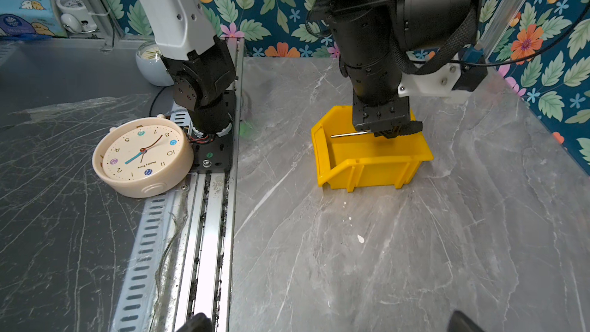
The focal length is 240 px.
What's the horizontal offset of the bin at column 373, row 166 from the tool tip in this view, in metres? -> right by 0.08 meters
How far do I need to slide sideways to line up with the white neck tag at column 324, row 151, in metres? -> I don't see the white neck tag anywhere in the frame.
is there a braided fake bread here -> no
